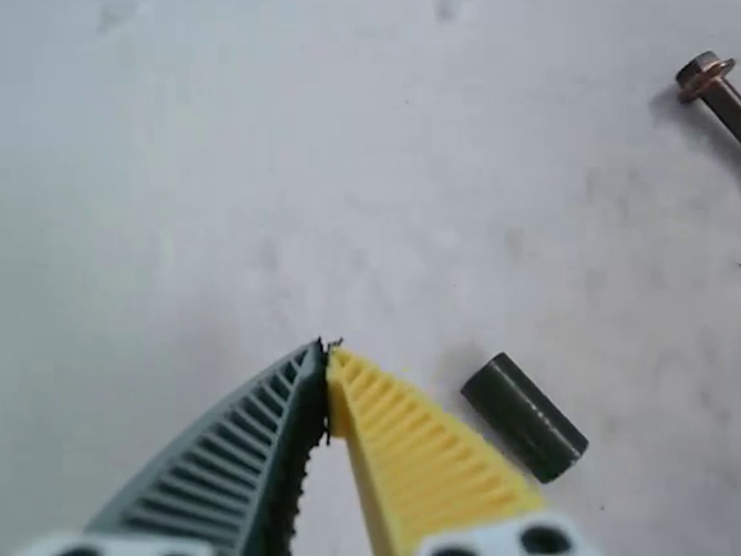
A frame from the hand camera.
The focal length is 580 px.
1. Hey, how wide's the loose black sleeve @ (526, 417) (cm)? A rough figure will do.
2 cm
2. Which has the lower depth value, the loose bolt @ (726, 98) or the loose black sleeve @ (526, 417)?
the loose black sleeve
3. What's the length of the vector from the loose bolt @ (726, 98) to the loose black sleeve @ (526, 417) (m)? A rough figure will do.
0.14 m
